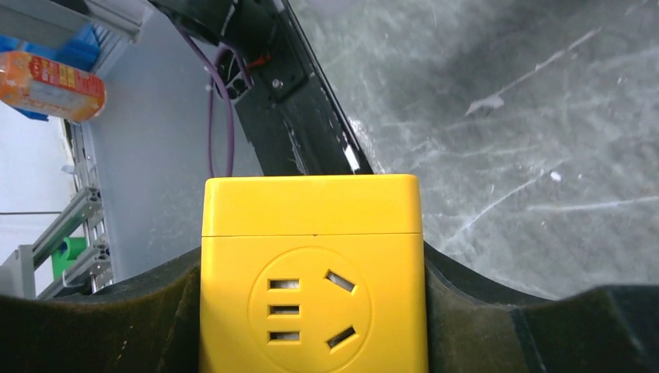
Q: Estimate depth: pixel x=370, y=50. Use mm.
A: 366 mm
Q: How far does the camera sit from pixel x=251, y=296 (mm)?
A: 86 mm
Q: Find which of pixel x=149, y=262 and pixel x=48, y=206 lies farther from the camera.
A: pixel x=48, y=206
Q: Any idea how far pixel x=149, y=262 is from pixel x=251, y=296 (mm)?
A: 533 mm
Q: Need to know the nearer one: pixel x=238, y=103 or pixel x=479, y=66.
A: pixel x=479, y=66
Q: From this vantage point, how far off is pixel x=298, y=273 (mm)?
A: 87 mm
